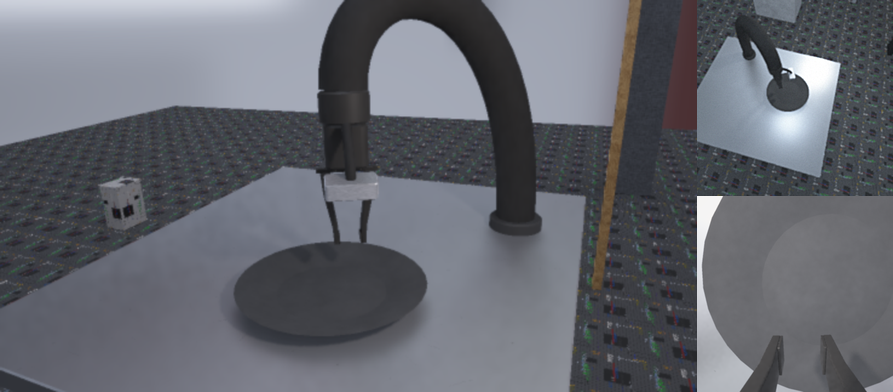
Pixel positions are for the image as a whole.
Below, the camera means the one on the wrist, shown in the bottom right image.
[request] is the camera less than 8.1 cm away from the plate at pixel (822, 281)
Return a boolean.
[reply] False
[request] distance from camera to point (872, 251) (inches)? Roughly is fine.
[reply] 5
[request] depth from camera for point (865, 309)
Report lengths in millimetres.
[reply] 147
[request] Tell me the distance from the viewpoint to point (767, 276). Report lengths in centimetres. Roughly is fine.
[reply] 15
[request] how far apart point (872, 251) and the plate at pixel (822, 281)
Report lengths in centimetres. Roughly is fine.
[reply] 6
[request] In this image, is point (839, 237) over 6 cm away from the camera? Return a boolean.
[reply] True
